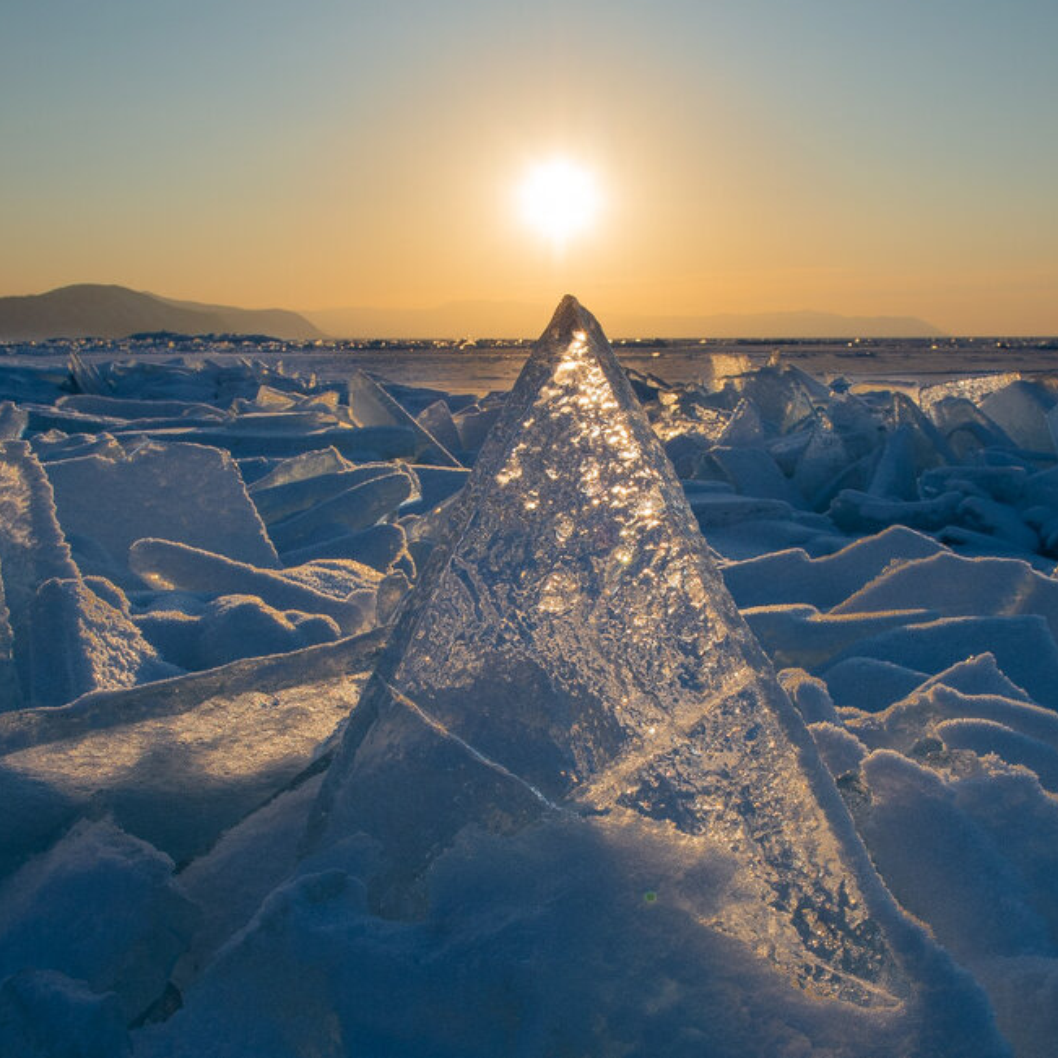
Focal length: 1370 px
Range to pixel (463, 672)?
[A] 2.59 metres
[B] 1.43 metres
B
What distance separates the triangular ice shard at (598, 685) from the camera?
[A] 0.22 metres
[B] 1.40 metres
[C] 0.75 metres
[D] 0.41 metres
B
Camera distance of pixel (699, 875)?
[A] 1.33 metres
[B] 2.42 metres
A
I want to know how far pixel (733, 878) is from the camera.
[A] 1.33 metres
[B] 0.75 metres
A
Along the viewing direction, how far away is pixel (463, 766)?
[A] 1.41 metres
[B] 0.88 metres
A
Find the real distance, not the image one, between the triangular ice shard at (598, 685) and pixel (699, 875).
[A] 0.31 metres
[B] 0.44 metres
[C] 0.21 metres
C
